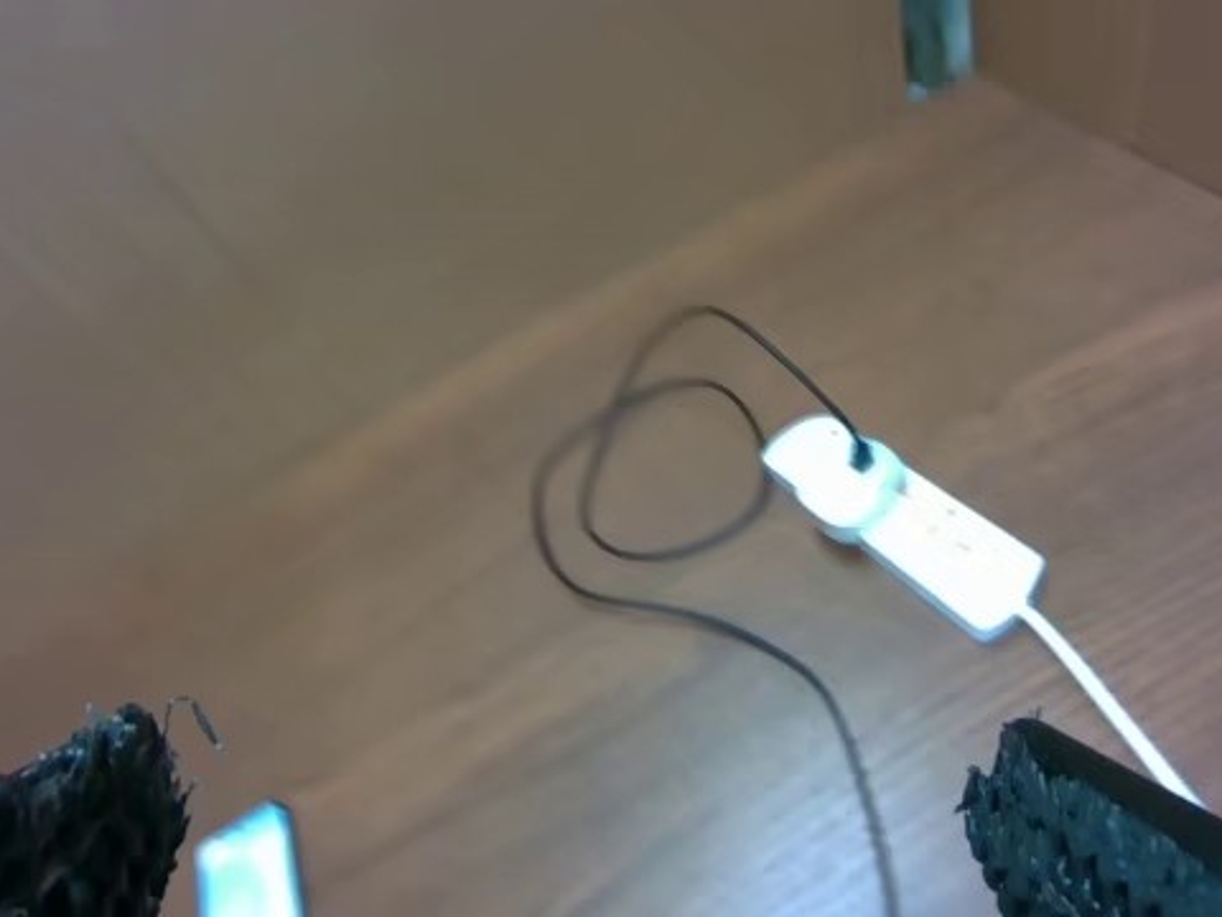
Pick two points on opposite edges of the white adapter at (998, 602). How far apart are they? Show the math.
Real span ≈ 6.7 cm
Opposite edges: (974, 635), (1035, 553)
Apparent span = sqrt((1035 - 974)^2 + (635 - 553)^2) = 102 px
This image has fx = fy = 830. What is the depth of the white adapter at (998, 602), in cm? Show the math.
Distance = focal length * real span / apparent span = 830 * 6.7 / 102 = 54.5 cm
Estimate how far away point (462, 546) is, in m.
0.730
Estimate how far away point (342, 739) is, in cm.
65.5
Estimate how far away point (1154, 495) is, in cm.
53.6
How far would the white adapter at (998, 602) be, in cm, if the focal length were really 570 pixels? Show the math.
Distance = focal length * real span / apparent span = 570 * 6.7 / 102 = 37.4 cm
